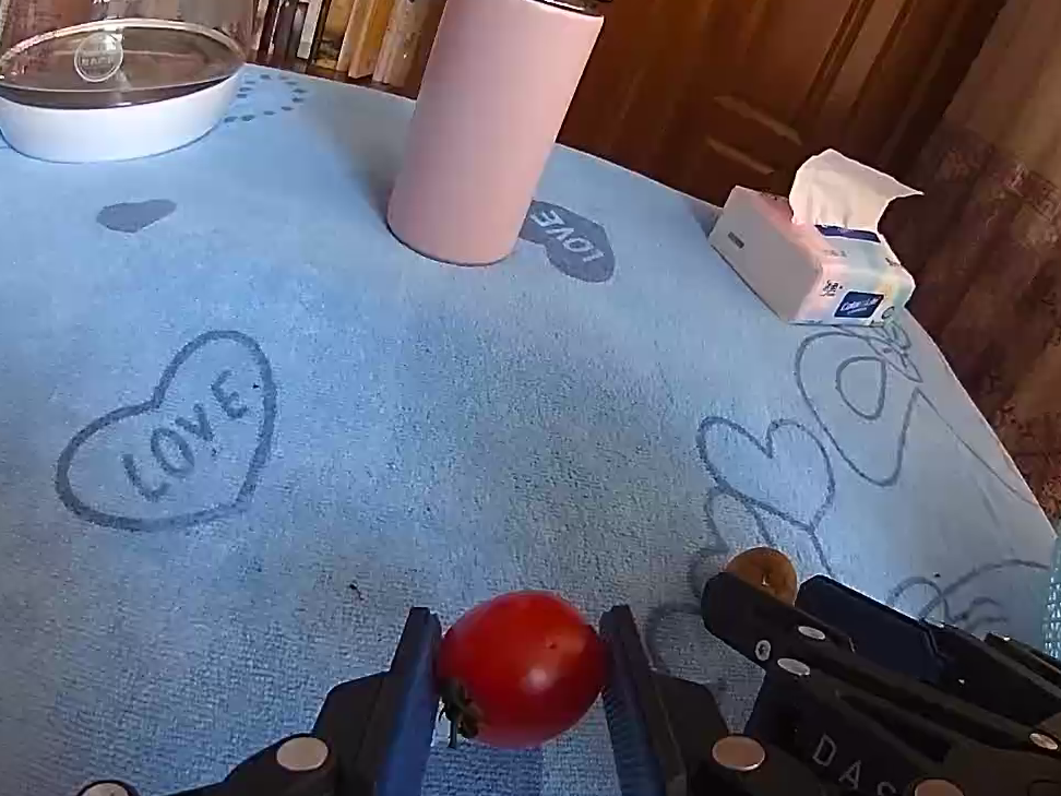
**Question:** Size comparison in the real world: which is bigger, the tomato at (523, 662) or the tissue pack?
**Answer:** the tissue pack

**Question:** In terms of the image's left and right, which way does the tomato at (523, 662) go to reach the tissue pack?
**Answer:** right

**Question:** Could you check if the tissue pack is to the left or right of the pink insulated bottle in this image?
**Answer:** right

